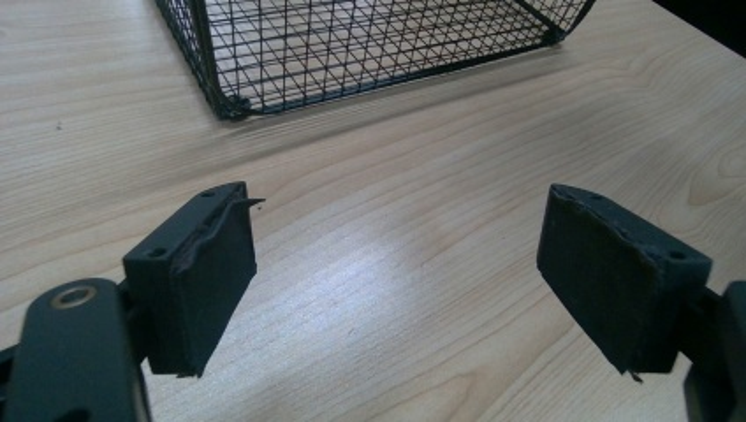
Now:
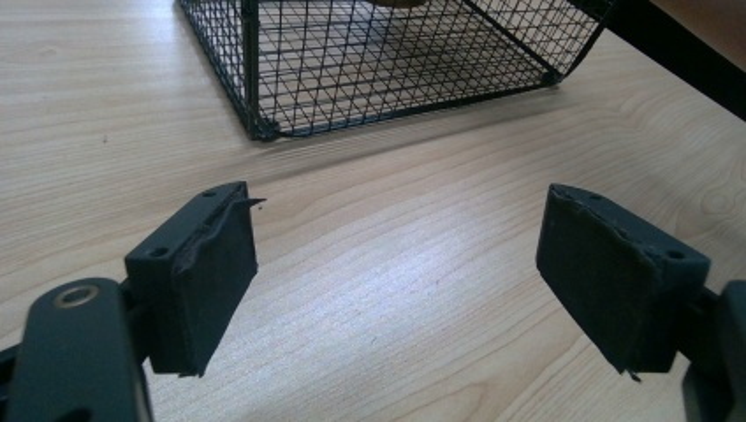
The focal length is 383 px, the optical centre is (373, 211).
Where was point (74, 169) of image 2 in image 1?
[25, 160]
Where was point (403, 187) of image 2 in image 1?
[386, 163]
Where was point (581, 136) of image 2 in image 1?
[585, 98]
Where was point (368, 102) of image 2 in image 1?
[348, 72]
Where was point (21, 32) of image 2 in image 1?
out of view
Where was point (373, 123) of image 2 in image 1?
[354, 95]
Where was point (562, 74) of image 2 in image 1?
[564, 31]
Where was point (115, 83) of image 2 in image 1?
[71, 65]
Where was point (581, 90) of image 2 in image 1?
[586, 48]
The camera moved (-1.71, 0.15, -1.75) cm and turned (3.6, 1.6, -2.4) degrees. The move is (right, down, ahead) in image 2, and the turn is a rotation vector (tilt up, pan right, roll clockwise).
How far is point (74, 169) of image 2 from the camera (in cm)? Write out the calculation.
In image 1: (25, 160)
Lens distortion: small
With the camera's turn undone = (25, 160) rotated by (-3.6, -1.6, 2.4) degrees = (10, 168)
Parallax in x = 10 - 74 = -64 px
Pixels from centre = 10 - 373 = -363 px
Depth = (focal length × move right - pixels from centre × move ahead) / parallax = (383 × (-1.71) - (-363) × (-1.75)) / (-64) = (-654.93 - 635.25) / (-64) = -1290.18 / (-64) = 20.2 cm
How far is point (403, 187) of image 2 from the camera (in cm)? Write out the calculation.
In image 1: (386, 163)
Lens distortion: small
With the camera's turn undone = (386, 163) rotated by (-3.6, -1.6, 2.4) degrees = (377, 188)
Parallax in x = 377 - 403 = -26 px
Pixels from centre = 377 - 373 = 4 px
Depth = (focal length × move right - pixels from centre × move ahead) / parallax = (383 × (-1.71) - 4 × (-1.75)) / (-26) = (-654.93 - (-7)) / (-26) = -647.93 / (-26) = 24.9 cm
